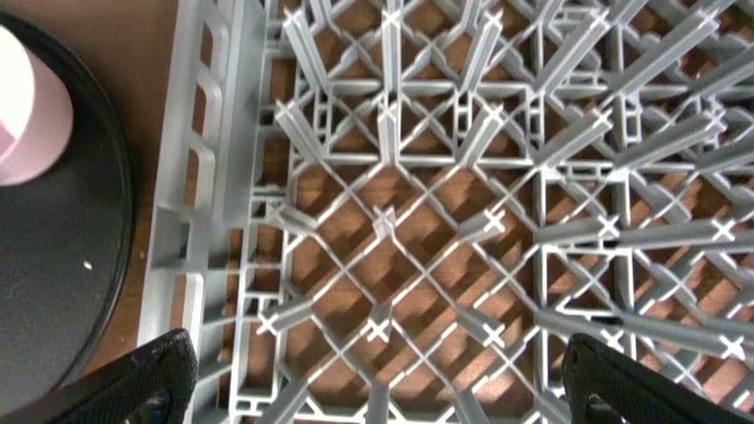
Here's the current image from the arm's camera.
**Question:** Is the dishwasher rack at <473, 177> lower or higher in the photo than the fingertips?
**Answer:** Higher

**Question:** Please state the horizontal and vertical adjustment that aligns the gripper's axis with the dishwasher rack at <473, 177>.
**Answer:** Right by 0.071 m and down by 0.022 m

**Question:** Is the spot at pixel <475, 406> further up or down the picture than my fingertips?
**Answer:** Down

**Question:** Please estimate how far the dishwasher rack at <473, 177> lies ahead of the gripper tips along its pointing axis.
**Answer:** About 0.193 m

